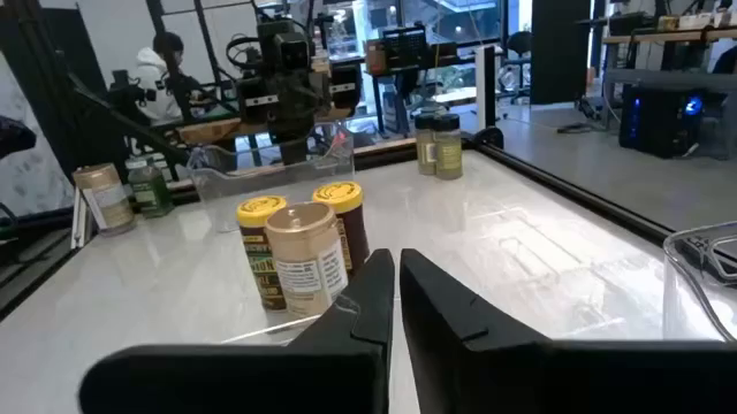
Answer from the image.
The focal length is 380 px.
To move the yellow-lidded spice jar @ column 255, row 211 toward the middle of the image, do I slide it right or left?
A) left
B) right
B
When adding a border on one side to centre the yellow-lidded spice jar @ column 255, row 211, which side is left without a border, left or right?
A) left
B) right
B
